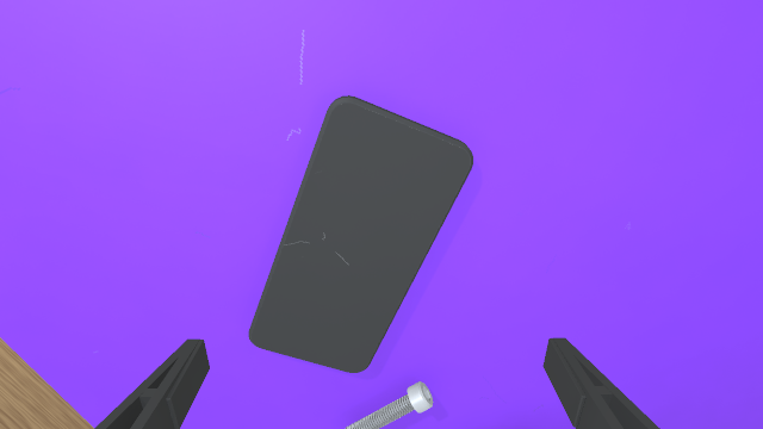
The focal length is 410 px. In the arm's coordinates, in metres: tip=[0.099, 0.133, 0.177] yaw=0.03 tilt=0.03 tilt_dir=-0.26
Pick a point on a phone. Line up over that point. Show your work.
Phone: pixel (357, 234)
Spot straight below the gripper: (371, 225)
Gap right in the picture ~ -0.007 m
Gap up in the picture ~ -0.005 m
Picture right, in the arm's axes = (cos(yaw), sin(yaw)) = (cos(0.03), sin(0.03)) = (1.000, 0.030)
Picture up, in the arm's axes = (-sin(yaw), cos(yaw)) = (-0.030, 1.000)
Move = gap right * picture right + gap up * picture up = -0.007 * (1.000, 0.030) + (-0.005) * (-0.030, 1.000) = (-0.007, -0.005) m
Target = tip + move = (0.099, 0.133) + (-0.007, -0.005) = (0.092, 0.128) m
Distance to move = sqrt((-0.007)**2 + (-0.005)**2) = 0.009 m
Lined up already (within 0.02 m)? 0.009 < 0.02, so yes
